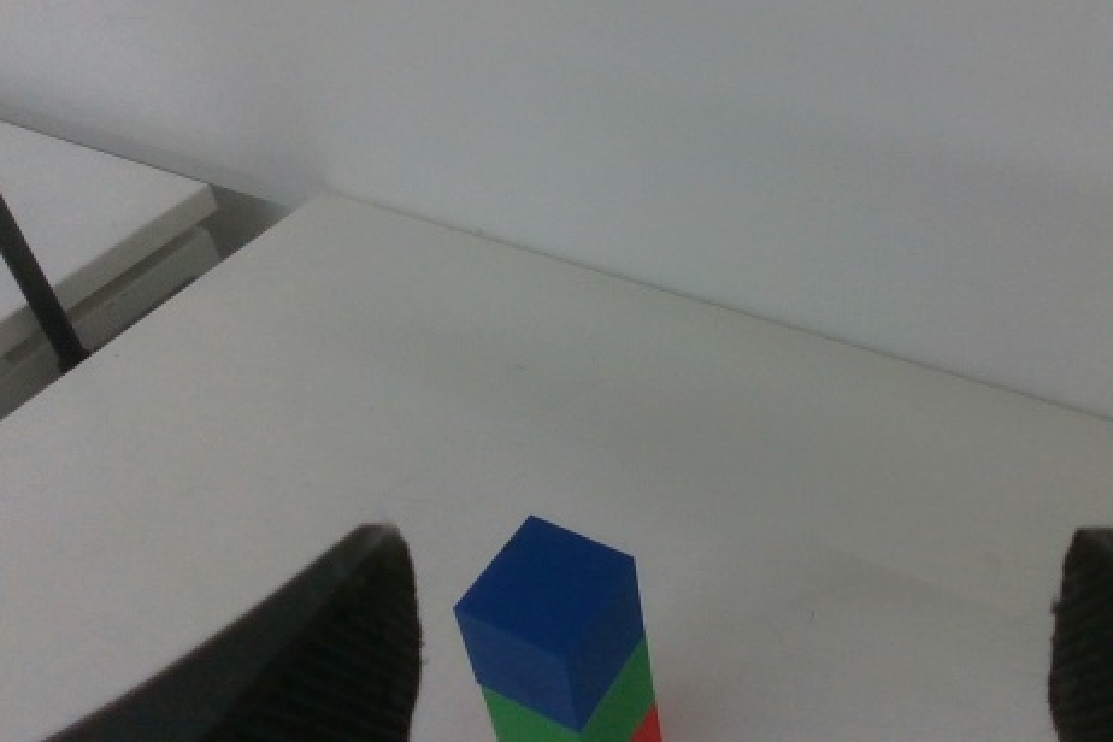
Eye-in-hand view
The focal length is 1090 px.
Side to side, the width of the blue cube at (543, 603) is about 6.3 cm.
The scene depth at the green cube at (613, 704) is 41.6 cm.
From where the picture was taken, the blue cube at (543, 603) is about 38.9 cm away.
